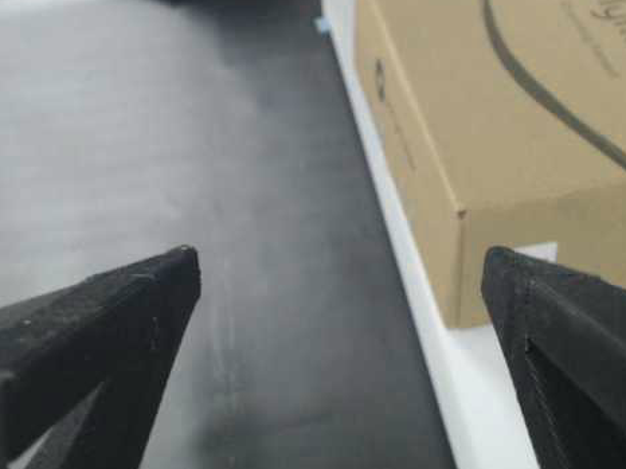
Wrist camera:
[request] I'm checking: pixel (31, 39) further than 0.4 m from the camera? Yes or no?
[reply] yes
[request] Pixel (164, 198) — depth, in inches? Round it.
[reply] 21 in
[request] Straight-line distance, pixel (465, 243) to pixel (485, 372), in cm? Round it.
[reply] 6 cm
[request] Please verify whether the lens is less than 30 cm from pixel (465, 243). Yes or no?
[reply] no
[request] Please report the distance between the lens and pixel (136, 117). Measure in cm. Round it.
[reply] 58 cm
